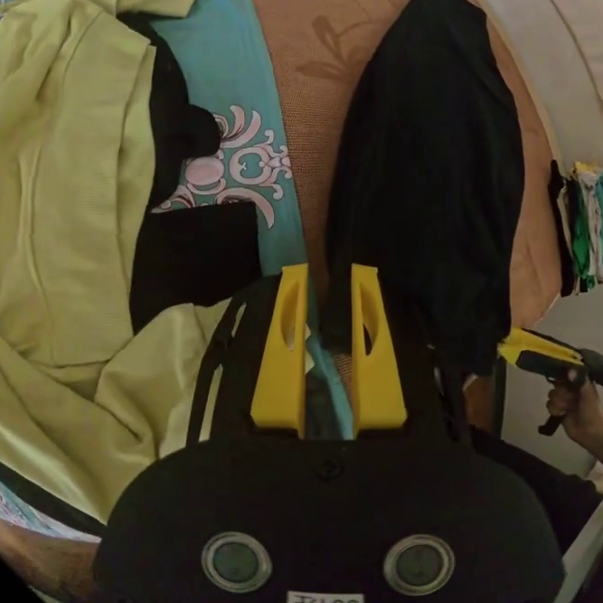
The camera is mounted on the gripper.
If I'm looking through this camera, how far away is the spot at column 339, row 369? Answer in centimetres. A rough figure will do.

25 centimetres.

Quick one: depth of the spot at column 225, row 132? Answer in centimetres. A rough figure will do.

The depth is 19 centimetres.

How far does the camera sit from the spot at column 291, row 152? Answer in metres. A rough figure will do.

About 0.22 metres from the camera.

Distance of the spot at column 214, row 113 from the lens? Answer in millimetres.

I'd estimate 188 millimetres.

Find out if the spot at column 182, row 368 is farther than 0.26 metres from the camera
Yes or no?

no

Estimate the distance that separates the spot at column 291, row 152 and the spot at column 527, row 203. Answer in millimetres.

I get 526 millimetres.

